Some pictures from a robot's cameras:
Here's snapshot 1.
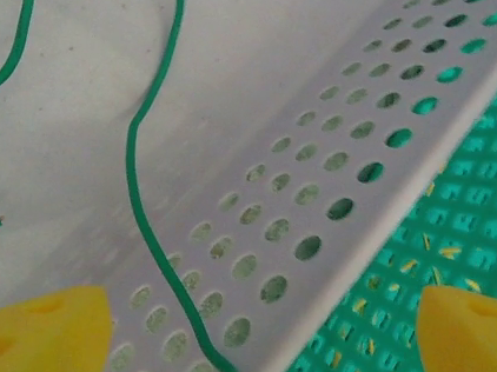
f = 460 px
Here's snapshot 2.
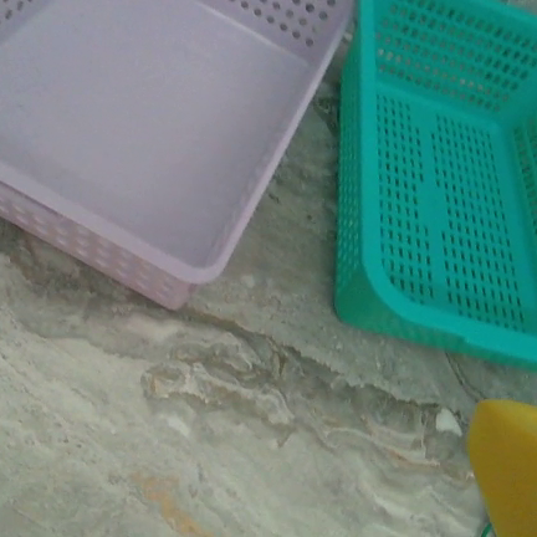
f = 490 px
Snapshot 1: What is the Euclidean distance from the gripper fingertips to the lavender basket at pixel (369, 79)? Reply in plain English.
From the fingertips, the distance to the lavender basket at pixel (369, 79) comes to 109 mm.

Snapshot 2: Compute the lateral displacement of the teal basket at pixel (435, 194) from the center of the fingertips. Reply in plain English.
Compared with the fingertips, the teal basket at pixel (435, 194) sits off to the side by 200 mm right.

